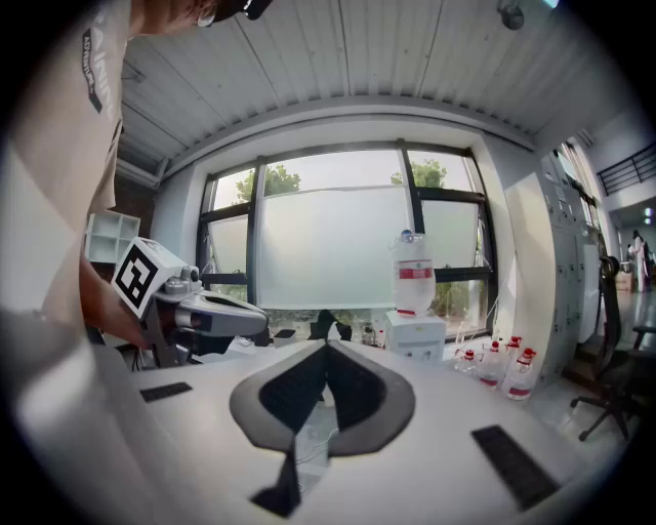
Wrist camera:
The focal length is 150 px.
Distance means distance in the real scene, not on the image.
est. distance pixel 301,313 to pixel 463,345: 1.63 m.
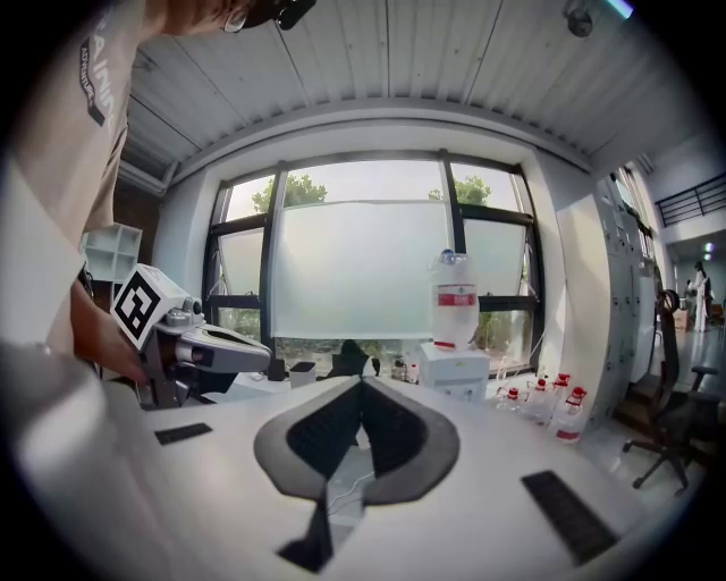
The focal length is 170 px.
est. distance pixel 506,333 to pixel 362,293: 1.55 m.
